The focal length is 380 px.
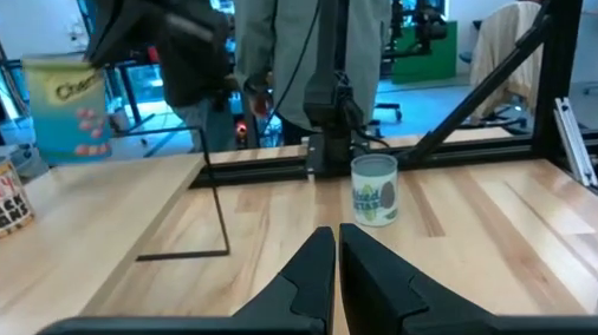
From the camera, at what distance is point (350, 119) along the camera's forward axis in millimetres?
649

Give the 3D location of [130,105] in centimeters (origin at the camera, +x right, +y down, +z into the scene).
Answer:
(-163.9, -60.3, 371.8)

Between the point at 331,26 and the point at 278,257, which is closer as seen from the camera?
the point at 278,257

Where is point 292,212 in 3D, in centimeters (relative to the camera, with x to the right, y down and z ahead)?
(-1.0, 7.1, 60.0)

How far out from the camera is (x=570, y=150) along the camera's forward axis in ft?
1.984

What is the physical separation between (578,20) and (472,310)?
2.285ft

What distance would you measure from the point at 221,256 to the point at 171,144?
3196 mm

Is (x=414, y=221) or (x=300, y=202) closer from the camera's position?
(x=414, y=221)

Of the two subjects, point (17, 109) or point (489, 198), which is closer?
point (489, 198)

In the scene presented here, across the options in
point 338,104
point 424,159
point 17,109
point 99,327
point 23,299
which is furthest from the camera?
point 17,109

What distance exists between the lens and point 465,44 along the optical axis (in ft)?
13.247

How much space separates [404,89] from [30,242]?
163.96 inches

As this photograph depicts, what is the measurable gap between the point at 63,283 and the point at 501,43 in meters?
2.873

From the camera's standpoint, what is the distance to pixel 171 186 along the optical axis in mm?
378

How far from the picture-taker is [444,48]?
391.0 cm

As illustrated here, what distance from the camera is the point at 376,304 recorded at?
0.069 m

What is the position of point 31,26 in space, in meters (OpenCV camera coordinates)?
(-2.669, -1.408, 3.795)

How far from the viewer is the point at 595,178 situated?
573 mm

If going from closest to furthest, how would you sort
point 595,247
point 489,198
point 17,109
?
point 595,247 → point 489,198 → point 17,109

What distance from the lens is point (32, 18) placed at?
377.4 centimetres

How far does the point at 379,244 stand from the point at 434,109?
3.580 meters

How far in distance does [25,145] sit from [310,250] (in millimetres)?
4127

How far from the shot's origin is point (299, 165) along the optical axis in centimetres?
73.1
